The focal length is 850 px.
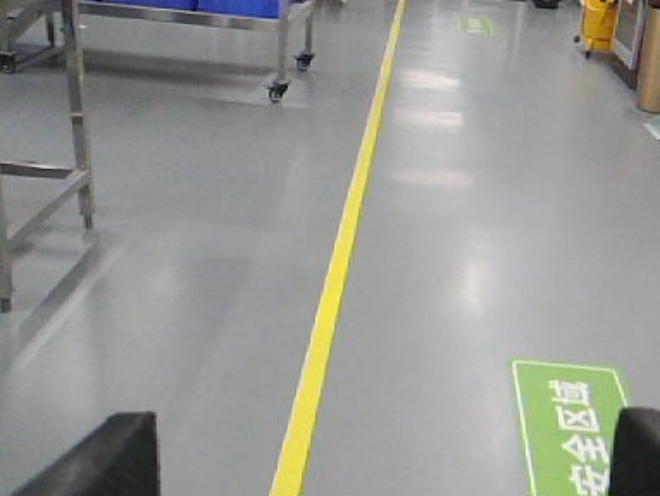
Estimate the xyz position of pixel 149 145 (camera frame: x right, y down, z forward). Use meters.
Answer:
(-0.743, -0.423, 3.581)

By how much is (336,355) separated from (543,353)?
54.0 cm

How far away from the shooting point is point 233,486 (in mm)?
1666

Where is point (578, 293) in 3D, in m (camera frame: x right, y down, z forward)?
(0.744, 0.137, 2.510)

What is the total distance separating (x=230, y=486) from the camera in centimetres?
166.5

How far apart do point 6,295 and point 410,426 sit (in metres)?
1.097

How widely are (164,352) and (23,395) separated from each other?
33.4 cm

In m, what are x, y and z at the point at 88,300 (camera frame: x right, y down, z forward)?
(-0.644, 0.142, 2.333)

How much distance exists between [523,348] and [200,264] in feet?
3.248

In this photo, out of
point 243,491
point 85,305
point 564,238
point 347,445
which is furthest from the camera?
point 564,238

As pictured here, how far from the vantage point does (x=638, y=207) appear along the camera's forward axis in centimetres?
321.3

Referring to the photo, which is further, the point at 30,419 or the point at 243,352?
the point at 243,352

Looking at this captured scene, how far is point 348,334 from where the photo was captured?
7.276 feet

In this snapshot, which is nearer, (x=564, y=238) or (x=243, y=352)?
(x=243, y=352)

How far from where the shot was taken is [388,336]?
2226mm

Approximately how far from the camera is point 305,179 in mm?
3294

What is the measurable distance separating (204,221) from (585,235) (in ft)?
4.310

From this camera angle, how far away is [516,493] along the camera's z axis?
1672 millimetres

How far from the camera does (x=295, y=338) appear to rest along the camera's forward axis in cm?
219.6

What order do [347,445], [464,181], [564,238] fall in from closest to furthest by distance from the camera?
1. [347,445]
2. [564,238]
3. [464,181]

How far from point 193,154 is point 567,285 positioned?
1.658 m

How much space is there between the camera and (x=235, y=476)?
1.692 m

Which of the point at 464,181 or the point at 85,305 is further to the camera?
the point at 464,181
